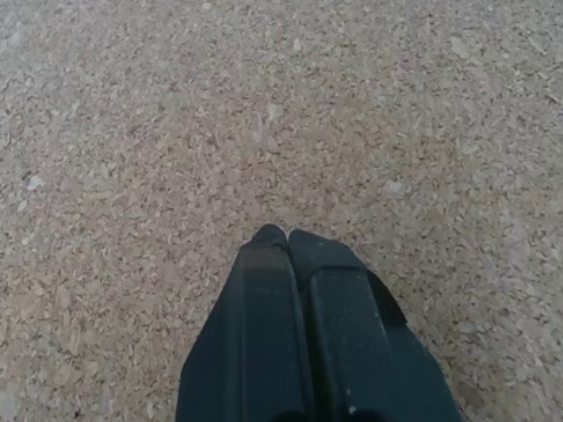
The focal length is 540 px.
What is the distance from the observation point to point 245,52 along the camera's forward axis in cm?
14.4

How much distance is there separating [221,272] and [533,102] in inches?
3.09

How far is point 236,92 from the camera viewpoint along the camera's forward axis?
0.135 meters

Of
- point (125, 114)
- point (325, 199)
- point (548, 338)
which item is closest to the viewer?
point (548, 338)

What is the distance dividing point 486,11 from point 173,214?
0.315 ft

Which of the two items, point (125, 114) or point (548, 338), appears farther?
point (125, 114)

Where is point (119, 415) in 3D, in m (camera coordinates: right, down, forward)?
(-0.029, 0.037, 0.093)

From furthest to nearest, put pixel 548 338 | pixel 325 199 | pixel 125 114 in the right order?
pixel 125 114 → pixel 325 199 → pixel 548 338

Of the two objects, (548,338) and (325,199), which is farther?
(325,199)

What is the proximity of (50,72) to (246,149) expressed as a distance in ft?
0.231

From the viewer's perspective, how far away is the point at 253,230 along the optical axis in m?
0.111

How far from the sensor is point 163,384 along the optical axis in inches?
3.74

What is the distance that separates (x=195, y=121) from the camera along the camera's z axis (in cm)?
13.1

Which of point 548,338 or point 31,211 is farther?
point 31,211

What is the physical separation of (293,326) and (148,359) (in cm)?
4.0

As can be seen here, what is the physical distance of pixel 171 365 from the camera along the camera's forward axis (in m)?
0.097

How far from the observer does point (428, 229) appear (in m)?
0.106

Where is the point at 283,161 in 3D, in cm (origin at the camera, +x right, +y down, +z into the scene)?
(0.0, -1.1, 12.0)

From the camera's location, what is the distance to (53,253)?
4.49 inches

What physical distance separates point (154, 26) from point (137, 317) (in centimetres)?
9.4

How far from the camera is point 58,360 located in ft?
0.328

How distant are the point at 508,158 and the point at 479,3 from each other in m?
0.053

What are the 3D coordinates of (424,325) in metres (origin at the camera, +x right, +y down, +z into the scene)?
(0.025, 0.020, 0.096)
